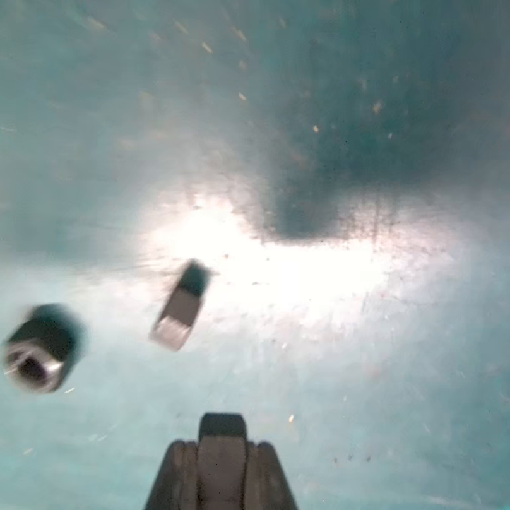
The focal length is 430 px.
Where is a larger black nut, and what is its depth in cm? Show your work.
Location: (40, 348)
Opposite edges: (22, 388), (56, 319)
Size in pixels = sqrt((56 - 22)**2 + (388 - 319)**2) = 77 px
Real size ~ 2.8 cm
Distance = focal length * real size / size in pixels = 430 * 2.8 / 77 = 15.6 cm
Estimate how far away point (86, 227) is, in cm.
14.6
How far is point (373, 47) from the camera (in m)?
0.107
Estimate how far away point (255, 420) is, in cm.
16.2
